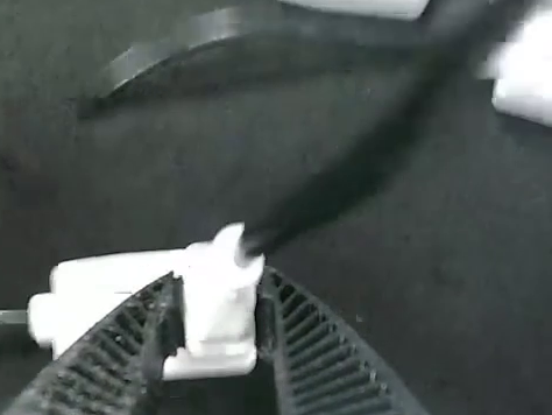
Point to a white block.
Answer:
(93,296)

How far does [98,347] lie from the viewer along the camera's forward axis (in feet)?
0.318

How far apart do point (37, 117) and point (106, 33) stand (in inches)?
1.36

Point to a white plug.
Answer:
(219, 261)

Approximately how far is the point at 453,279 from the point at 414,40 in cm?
7.5

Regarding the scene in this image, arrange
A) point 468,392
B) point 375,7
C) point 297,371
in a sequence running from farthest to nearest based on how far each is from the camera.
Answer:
point 375,7
point 468,392
point 297,371

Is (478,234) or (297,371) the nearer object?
(297,371)

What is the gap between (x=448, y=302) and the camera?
0.494 ft

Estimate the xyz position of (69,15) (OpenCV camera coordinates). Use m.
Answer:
(-0.066, -0.062, 0.168)

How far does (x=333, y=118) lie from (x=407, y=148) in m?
0.023

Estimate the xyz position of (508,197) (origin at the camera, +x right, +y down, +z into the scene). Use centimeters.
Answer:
(6.7, -0.3, 15.9)

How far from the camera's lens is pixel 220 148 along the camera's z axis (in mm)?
159

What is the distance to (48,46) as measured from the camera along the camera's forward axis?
0.542 feet

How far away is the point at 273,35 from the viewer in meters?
0.169

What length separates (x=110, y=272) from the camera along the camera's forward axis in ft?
0.444

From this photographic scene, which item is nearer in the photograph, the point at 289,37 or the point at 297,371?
the point at 297,371

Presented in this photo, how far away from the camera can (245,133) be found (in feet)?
0.526

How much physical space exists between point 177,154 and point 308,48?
53 mm

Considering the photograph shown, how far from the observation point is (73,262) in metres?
0.137
